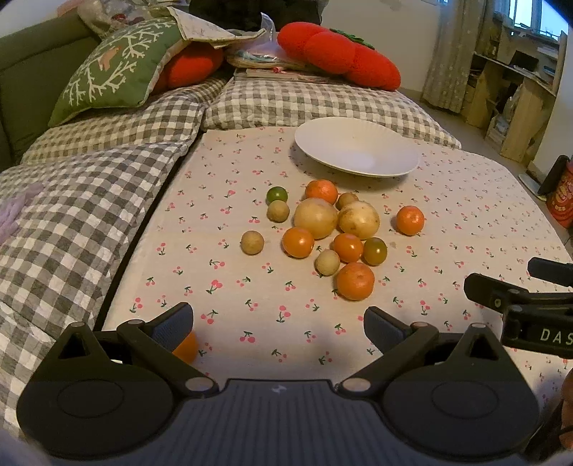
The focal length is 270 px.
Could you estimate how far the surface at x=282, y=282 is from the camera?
276 mm
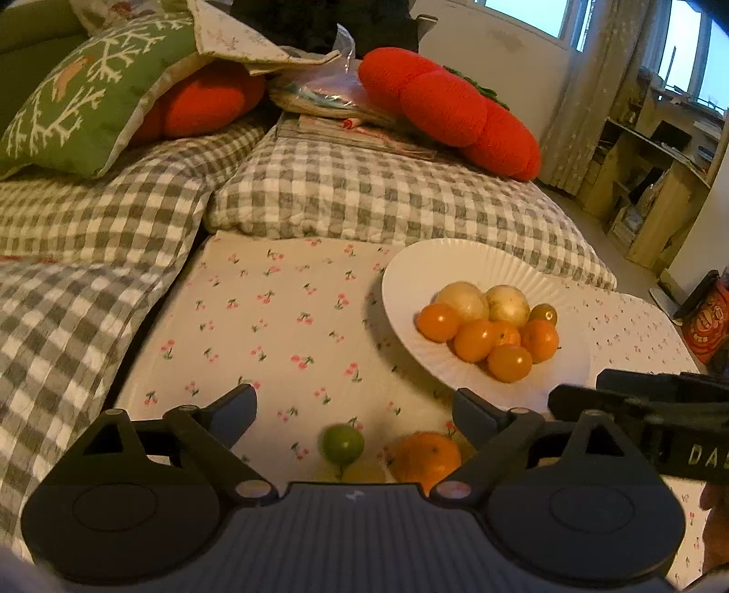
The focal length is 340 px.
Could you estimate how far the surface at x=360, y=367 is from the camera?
271 mm
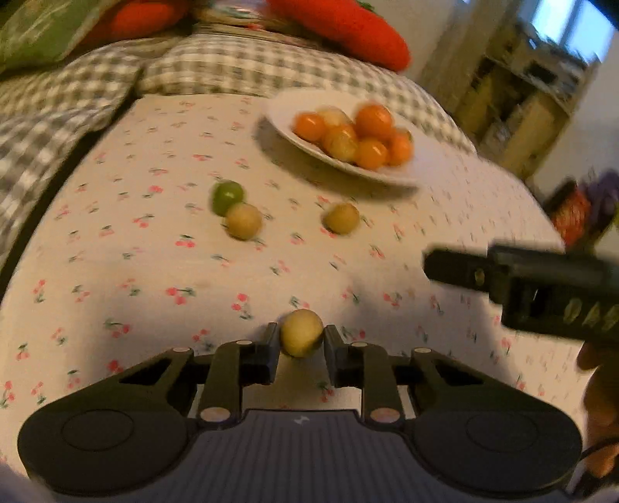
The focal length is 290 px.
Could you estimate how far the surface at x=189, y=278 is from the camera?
183 mm
